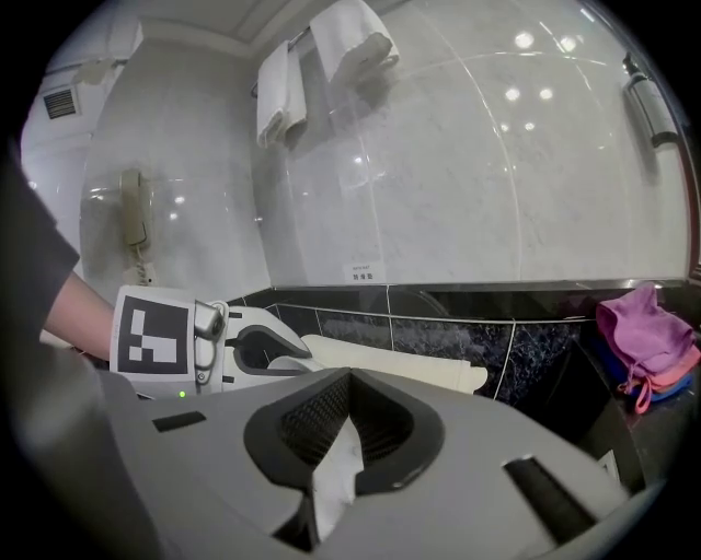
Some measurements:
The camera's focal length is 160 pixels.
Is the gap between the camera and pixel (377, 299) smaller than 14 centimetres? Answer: no
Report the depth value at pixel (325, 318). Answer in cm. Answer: Approximately 45.1 centimetres.
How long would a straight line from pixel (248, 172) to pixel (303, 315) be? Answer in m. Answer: 0.559 metres
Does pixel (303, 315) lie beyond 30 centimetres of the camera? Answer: yes
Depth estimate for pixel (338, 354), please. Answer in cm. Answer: It's 36.2 centimetres away.
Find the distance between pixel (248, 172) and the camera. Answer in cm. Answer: Maybe 47.9 centimetres.
